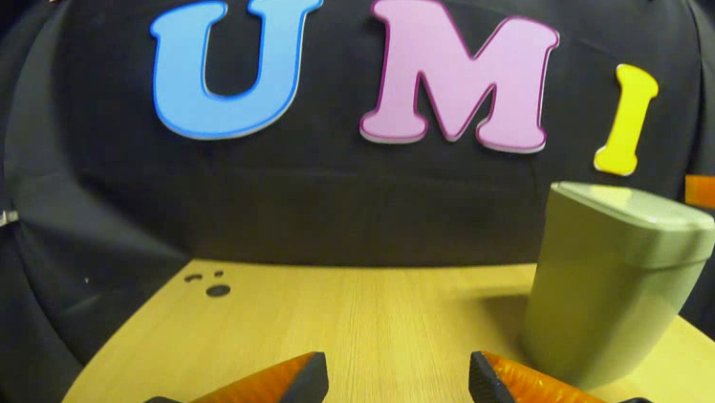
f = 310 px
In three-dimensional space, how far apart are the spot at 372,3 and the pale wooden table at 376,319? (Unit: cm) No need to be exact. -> My estimate is 64 cm.
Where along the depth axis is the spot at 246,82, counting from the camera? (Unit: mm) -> Roughly 481 mm.
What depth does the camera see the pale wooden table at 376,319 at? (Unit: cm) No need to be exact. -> 51 cm or so.
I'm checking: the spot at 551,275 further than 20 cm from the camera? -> yes
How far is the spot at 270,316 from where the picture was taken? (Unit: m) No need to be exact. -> Maybe 0.51 m.
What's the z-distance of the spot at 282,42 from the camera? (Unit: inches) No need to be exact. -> That's 18 in.
